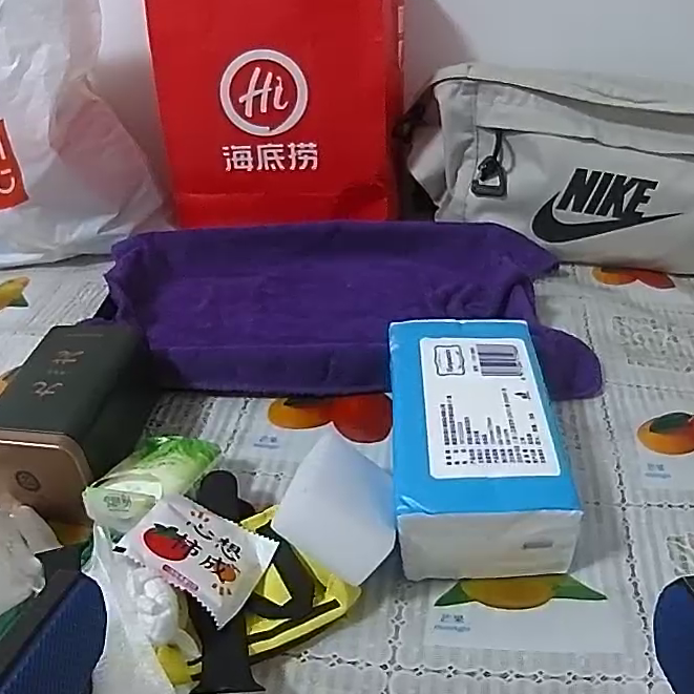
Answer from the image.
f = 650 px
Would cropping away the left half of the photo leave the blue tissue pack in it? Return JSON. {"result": "yes"}
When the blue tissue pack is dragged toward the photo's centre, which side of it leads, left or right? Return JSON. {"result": "left"}
